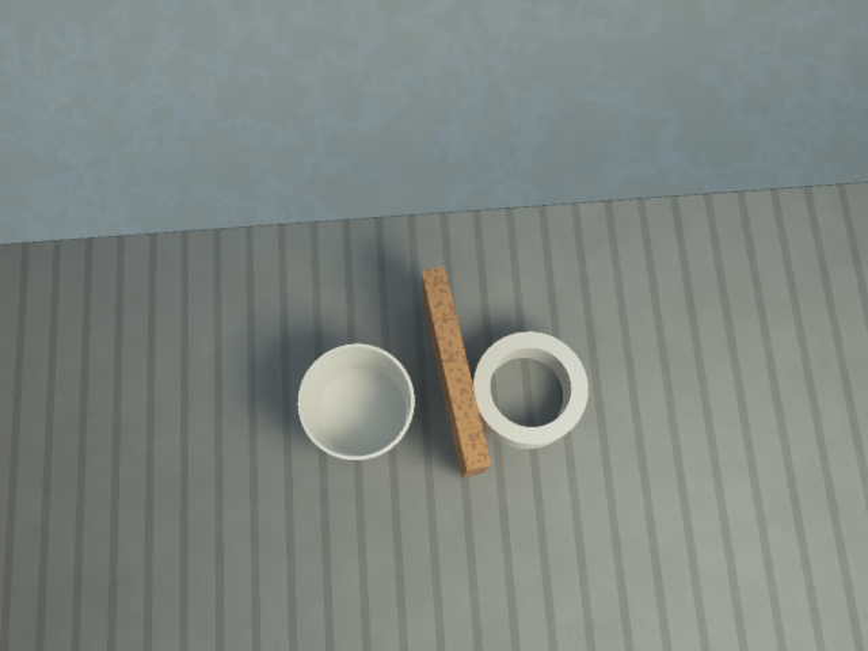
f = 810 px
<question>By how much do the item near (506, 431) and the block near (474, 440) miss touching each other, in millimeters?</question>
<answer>Roughly 4 mm</answer>
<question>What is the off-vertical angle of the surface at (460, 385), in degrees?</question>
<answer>Roughly 90 degrees</answer>
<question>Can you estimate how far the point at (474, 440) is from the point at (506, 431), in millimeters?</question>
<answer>Roughly 66 mm</answer>
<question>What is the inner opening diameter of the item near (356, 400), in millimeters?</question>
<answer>Roughly 100 mm</answer>
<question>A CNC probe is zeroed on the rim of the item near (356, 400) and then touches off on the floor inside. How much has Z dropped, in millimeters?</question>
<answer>Roughly 71 mm</answer>
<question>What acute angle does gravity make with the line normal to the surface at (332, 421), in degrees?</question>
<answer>Roughly 0 degrees</answer>
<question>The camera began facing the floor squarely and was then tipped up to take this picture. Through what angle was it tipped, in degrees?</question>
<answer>Roughly 14 degrees</answer>
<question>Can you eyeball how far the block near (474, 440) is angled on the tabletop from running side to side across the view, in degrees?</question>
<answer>Roughly 78 degrees</answer>
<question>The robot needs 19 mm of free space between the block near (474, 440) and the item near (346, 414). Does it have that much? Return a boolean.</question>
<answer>True</answer>
